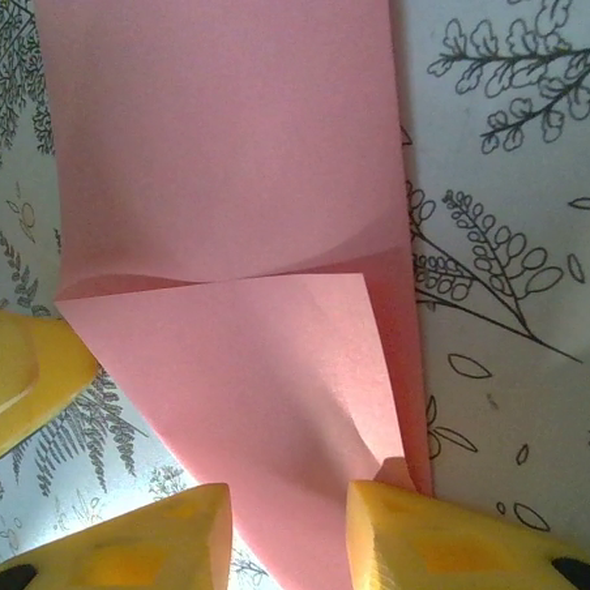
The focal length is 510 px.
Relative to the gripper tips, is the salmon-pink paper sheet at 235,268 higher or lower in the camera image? Higher
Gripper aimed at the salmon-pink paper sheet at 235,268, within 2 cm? No
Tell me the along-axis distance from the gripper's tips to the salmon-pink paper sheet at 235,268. 2.5 cm
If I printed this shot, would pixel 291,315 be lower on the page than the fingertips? No
